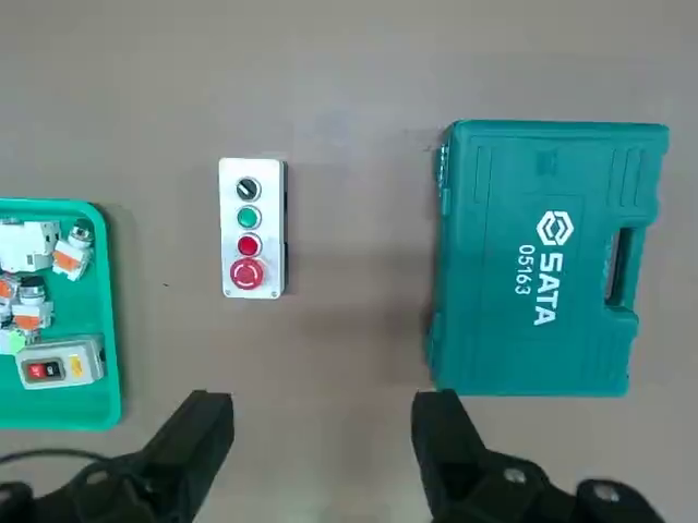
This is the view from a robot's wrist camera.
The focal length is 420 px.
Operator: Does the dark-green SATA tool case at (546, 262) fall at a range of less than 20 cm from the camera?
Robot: no
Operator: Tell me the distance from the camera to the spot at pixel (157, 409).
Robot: Approximately 63.2 cm.
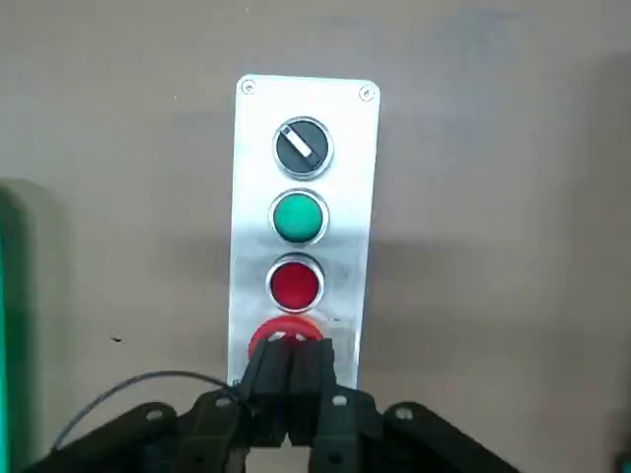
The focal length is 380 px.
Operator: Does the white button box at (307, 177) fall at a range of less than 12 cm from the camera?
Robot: no
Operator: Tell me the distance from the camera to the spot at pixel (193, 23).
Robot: Approximately 24.6 cm.
